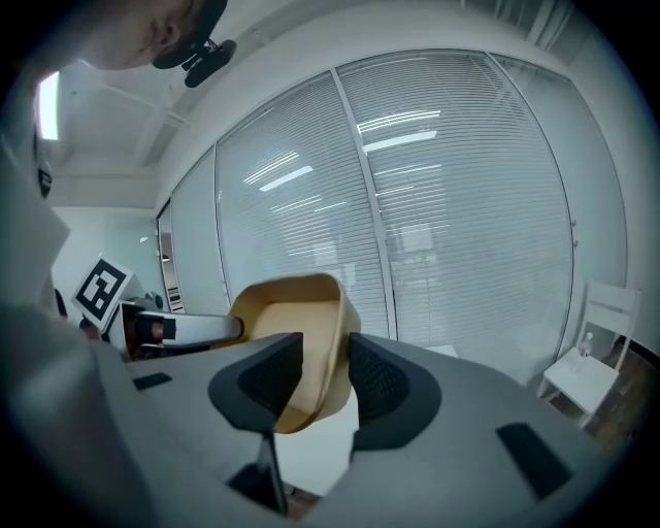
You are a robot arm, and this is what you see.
**Question:** So how far is the surface at 395,294 from the surface at 329,189?
**Answer:** Straight-line distance, the surface at 395,294 to the surface at 329,189: 56.2 cm.

**Question:** Locate any container wall with one point. It may not be in the frame, in which case answer "missing".
**Answer:** 310,331

